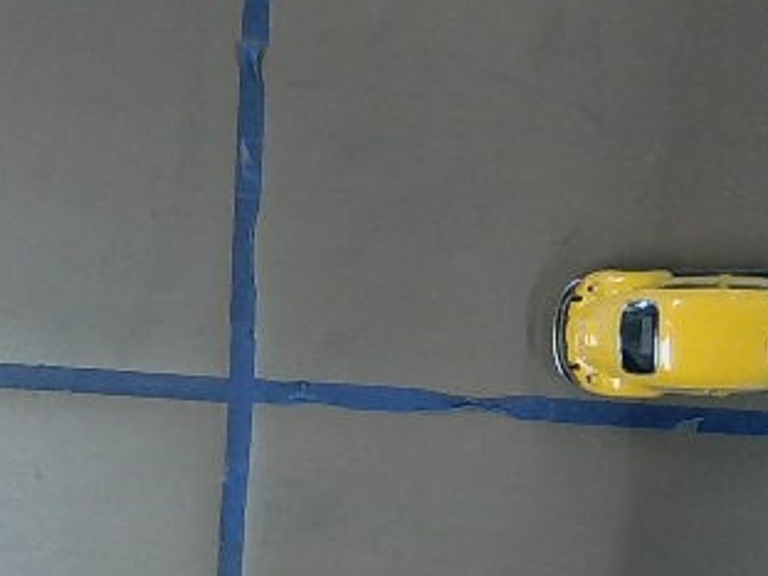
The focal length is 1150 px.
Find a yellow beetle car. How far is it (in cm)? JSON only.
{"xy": [638, 334], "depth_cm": 42.1}
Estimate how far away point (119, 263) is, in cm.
45.5
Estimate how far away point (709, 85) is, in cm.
43.4
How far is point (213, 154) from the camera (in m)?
0.446
